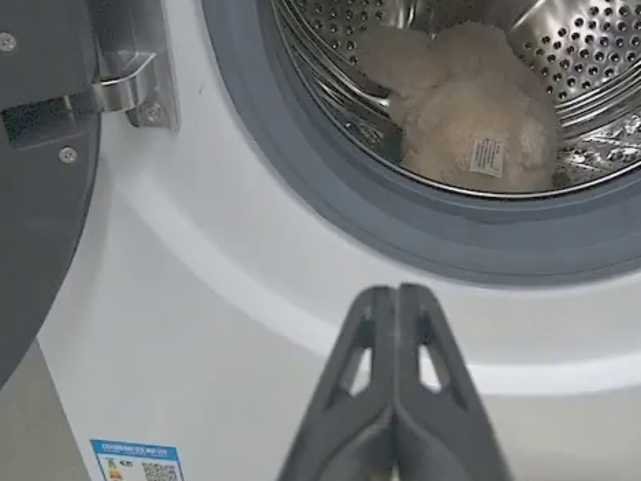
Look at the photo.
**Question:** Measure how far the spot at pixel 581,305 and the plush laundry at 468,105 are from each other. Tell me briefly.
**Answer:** Estimated: 20.6 cm.

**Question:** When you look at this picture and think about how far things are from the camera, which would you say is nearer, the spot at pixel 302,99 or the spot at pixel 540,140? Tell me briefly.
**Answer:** The spot at pixel 302,99, by the look of it.

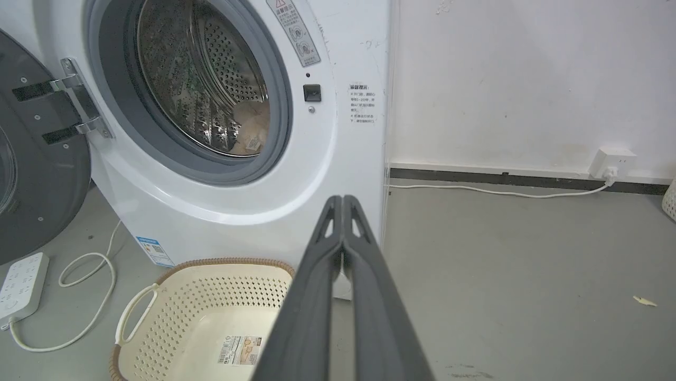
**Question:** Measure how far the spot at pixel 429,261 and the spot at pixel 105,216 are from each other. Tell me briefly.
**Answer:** Estimated: 113.3 cm.

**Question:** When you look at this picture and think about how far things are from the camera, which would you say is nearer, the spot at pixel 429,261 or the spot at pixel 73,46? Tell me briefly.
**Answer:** The spot at pixel 73,46, by the look of it.

